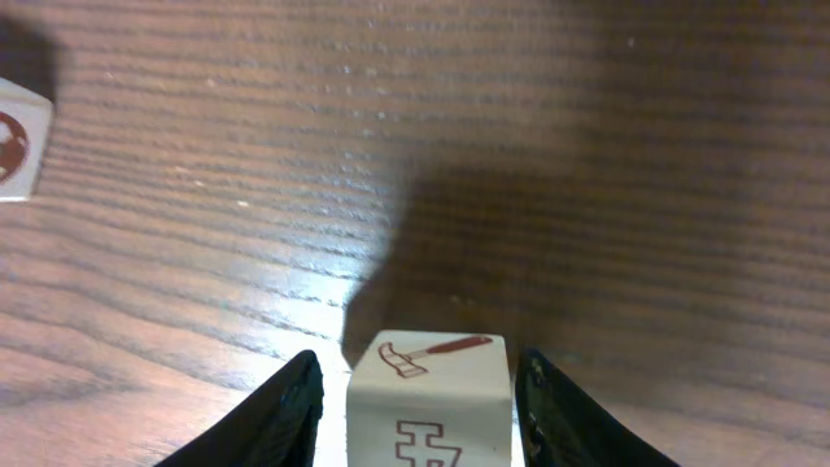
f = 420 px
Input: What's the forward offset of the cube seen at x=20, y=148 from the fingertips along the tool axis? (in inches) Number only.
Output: 1.5
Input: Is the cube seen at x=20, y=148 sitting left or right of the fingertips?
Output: left
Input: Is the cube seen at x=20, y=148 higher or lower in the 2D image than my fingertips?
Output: higher
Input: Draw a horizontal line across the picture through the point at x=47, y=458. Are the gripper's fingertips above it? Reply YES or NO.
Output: YES
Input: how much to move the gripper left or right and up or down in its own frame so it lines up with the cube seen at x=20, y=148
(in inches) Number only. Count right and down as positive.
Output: -4.1, -1.8
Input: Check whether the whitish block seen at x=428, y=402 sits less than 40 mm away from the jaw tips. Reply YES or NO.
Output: YES
